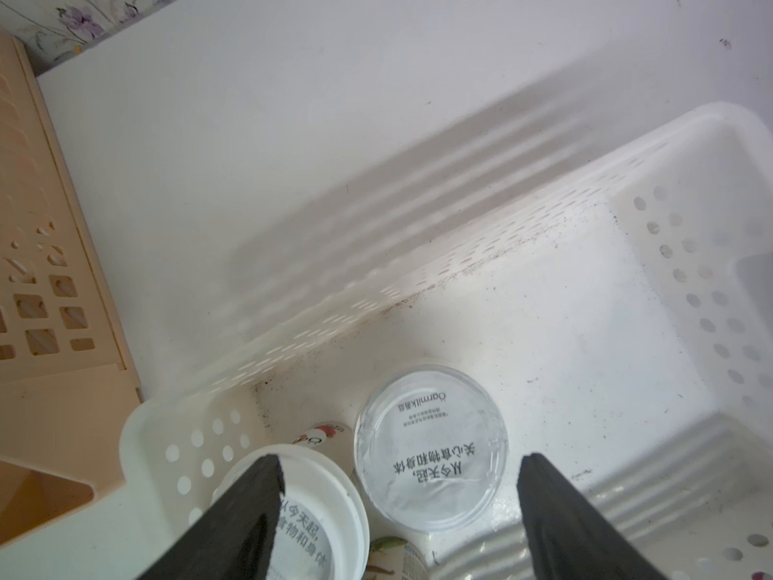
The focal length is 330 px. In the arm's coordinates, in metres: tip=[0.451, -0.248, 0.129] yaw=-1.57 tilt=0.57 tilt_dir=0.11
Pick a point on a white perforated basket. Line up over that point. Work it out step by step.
White perforated basket: at (593, 295)
Spot straight below the gripper: (410, 414)
Gap right in the image ≈ 0.113 m
Gap up in the image ≈ 0.056 m
Image right, in the arm's axes = (cos(yaw), sin(yaw)) = (cos(-1.57), sin(-1.57)) = (0.001, -1.000)
Image up, in the arm's axes = (-sin(yaw), cos(yaw)) = (1.000, 0.001)
Move = gap right * image right + gap up * image up = 0.113 * (0.001, -1.000) + 0.056 * (1.000, 0.001) = (0.056, -0.113) m
Target = tip + move = (0.451, -0.248) + (0.056, -0.113) = (0.507, -0.361) m
Length of the move = sqrt(0.056^2 + (-0.113)^2) = 0.126 m
Lined up before moving (within 0.02 m)? 0.126 >= 0.02, so no
